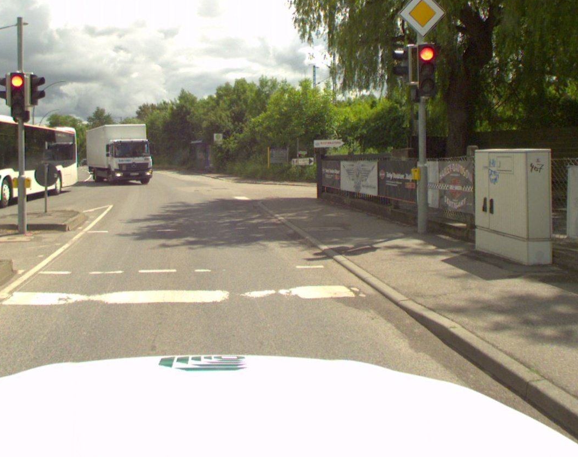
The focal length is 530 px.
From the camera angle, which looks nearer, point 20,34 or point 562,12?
point 20,34

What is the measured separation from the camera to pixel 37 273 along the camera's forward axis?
6.56 meters

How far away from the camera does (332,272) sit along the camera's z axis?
7.03m

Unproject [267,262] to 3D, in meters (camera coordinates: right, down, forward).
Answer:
(-0.36, 0.45, 7.55)

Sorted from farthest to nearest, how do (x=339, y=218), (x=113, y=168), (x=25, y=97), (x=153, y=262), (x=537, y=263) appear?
(x=113, y=168)
(x=339, y=218)
(x=25, y=97)
(x=153, y=262)
(x=537, y=263)

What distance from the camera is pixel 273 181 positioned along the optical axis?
33.2 m

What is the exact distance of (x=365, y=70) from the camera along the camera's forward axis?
1743cm

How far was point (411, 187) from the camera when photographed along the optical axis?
35.3 feet

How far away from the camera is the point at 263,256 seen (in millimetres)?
8056

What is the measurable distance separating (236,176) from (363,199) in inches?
1047

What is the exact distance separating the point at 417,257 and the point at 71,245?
5496 millimetres

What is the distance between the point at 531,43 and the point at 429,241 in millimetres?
11116

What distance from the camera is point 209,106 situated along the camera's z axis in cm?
5248

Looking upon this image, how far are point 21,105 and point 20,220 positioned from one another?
2.47 meters

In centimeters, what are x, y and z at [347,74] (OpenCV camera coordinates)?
(200, -559, 1951)

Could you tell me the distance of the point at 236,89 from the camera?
4787 cm

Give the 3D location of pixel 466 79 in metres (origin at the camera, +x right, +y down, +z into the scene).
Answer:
(6.18, -5.36, 20.00)

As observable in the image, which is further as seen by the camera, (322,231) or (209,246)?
(322,231)

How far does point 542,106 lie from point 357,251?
49.7 ft

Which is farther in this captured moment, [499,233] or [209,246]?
[209,246]

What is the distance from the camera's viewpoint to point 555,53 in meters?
17.1

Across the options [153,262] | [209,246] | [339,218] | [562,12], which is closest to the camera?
[153,262]

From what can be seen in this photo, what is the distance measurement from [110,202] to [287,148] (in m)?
20.6
